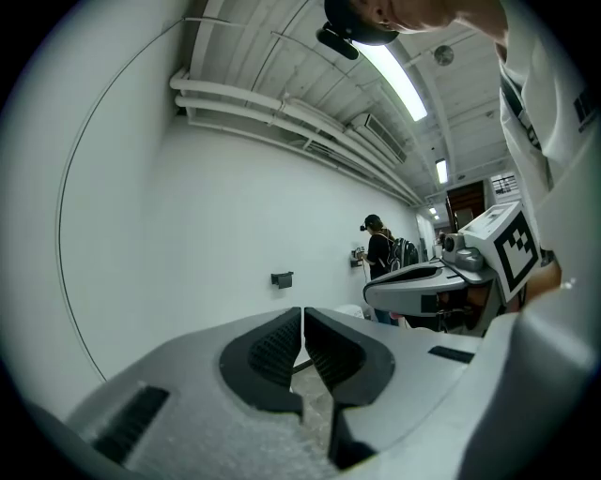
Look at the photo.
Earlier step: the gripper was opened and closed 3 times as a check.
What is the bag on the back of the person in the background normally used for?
Carrying personal belongings
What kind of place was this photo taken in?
It was taken indoors, in a room with plain white walls and exposed pipes near the ceiling.
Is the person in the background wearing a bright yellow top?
No, the person in the background is wearing a black top.
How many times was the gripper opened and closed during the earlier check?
The gripper was opened and closed 3 times.
Tell me how far into the scene the point at (x=281, y=278) sits, measured from the camera. Round it. Tell me briefly.
Estimated at 116 centimeters.
distance camera the surface at (x=236, y=165)
Round it. Tell me briefly.
Somewhere near 119 centimeters.
